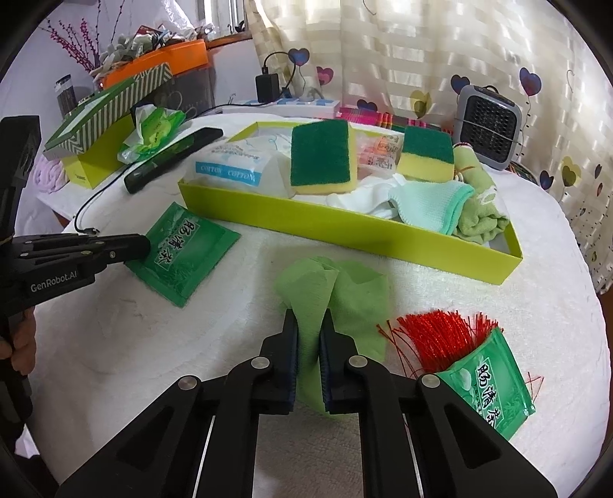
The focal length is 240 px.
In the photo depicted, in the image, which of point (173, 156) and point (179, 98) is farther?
point (179, 98)

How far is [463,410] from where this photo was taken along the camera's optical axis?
0.155 ft

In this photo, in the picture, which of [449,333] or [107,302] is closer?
[449,333]

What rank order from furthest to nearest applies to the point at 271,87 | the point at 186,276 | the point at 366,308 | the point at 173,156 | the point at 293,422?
the point at 271,87, the point at 173,156, the point at 186,276, the point at 366,308, the point at 293,422

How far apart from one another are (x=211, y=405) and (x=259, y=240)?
0.425 ft

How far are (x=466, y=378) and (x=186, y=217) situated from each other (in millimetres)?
223

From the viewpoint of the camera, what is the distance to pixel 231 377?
0.067m

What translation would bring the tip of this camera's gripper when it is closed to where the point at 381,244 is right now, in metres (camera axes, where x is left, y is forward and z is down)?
(-0.050, 0.023, -0.045)

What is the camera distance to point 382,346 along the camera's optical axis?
11.9 centimetres

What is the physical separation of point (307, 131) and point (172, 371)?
0.641 feet

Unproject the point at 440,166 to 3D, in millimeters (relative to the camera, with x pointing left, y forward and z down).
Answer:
(-111, 160, -74)

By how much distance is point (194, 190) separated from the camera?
6.65 inches

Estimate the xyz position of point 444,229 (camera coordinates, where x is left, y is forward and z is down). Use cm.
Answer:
(-10.1, 14.8, -2.0)

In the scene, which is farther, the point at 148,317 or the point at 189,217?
the point at 189,217

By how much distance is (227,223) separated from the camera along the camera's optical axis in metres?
0.189

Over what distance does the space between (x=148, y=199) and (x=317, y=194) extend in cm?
20.2

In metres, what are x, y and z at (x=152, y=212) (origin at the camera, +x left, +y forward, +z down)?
(0.162, 0.209, -0.048)

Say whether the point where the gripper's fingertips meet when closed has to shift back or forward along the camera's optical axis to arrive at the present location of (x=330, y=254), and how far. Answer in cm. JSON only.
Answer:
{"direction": "forward", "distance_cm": 3.6}

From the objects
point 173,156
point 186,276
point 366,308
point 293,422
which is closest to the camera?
point 293,422

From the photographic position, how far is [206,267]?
0.156m

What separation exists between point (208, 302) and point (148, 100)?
509 mm

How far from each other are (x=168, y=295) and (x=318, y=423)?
12.6 cm

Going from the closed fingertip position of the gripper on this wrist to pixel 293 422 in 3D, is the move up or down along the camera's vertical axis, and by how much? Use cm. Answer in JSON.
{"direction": "down", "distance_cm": 4.6}

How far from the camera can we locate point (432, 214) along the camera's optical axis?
154 mm

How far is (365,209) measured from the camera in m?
0.171

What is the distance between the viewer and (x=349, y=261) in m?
0.152

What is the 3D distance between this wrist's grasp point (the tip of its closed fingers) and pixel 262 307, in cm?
3.0
